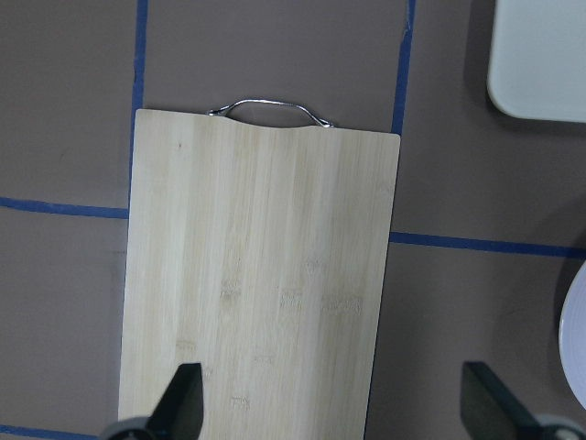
Camera-to-spot at (368, 323) range (millimetres)? Tell me briefly.
That's 403 mm.
Along the viewing direction, how far away is the spot at (371, 20) (millimetres)? Tell me briefly.
It's 381 mm away.
What is the distance between the camera and the spot at (38, 13) (millimetres)? Tell me briefly.
It's 389 mm away.
Tell me how far into the scene the spot at (116, 126) sits, measured from the camera. (Unit: millimetres) Tell me briefly.
Close to 398 mm.
